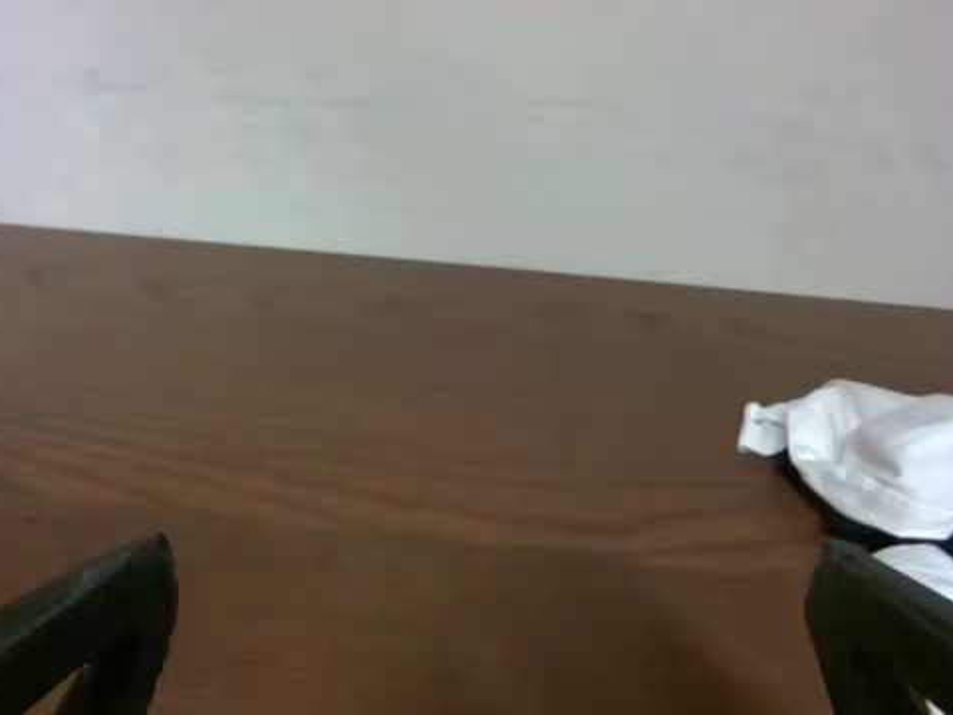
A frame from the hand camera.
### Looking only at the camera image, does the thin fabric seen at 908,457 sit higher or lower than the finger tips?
Higher.

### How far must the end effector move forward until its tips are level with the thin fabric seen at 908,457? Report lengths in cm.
Around 18.2cm.

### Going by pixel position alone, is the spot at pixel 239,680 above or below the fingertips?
Below.

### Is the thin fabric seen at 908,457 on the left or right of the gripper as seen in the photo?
Right.

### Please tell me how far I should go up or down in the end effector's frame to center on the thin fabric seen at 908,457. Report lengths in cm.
Down 9.7cm.

